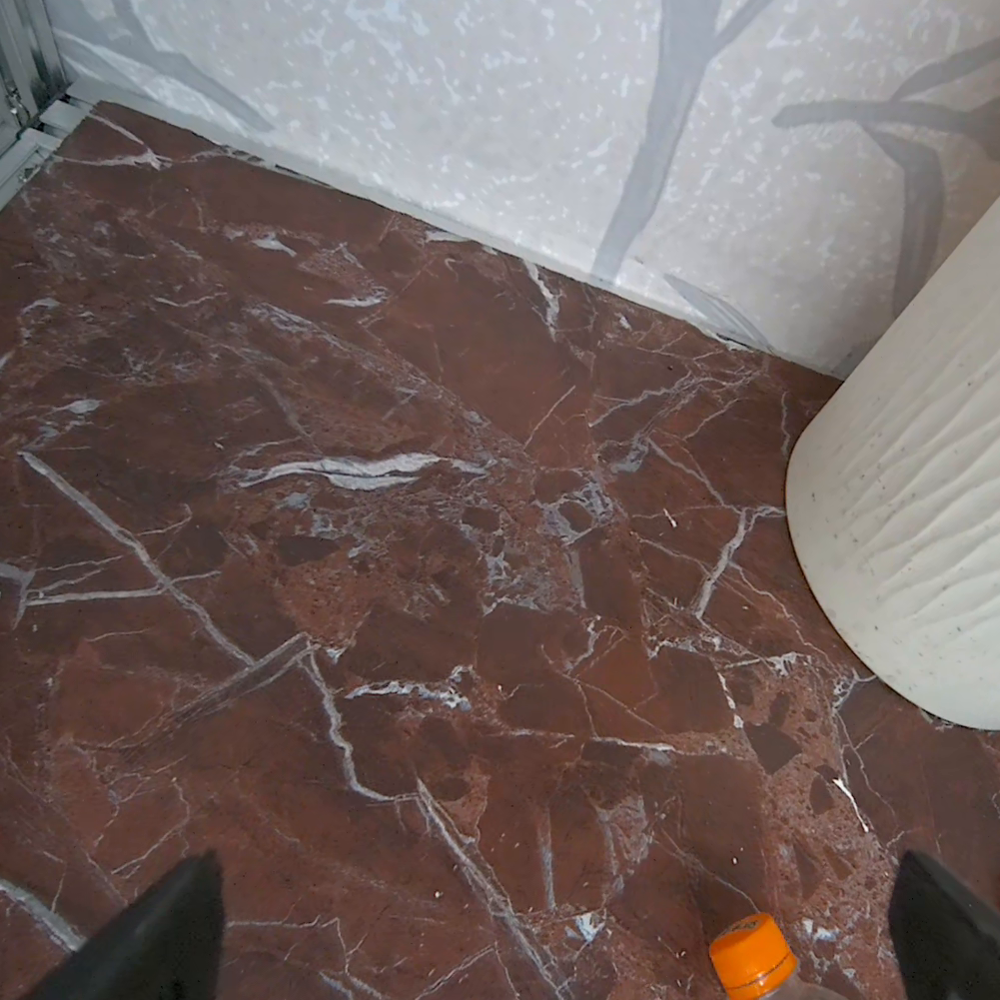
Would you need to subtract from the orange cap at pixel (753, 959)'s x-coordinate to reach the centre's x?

yes

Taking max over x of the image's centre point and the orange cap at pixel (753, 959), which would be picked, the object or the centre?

the object

